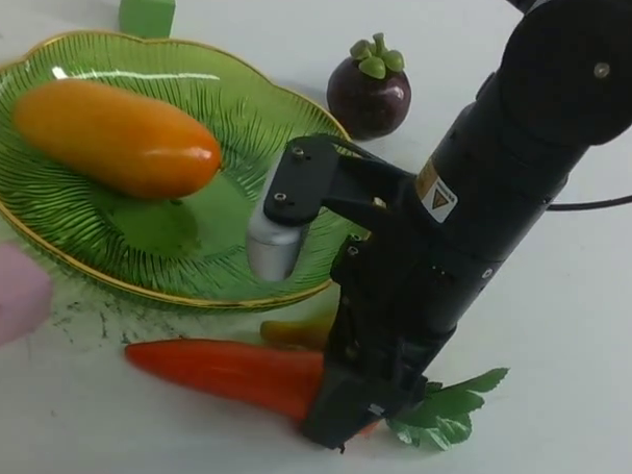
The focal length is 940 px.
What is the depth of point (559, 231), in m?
0.74
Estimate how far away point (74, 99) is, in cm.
55.1
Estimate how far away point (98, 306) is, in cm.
52.5
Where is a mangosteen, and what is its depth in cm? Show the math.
Location: (370, 92)
Opposite edges: (344, 61), (401, 122)
Size in pixels = sqrt((401 - 344)^2 + (122 - 61)^2) = 83 px
Physical size ≈ 6.2 cm
Depth = focal length * physical size / size in pixels = 940 * 6.2 / 83 = 70.2 cm
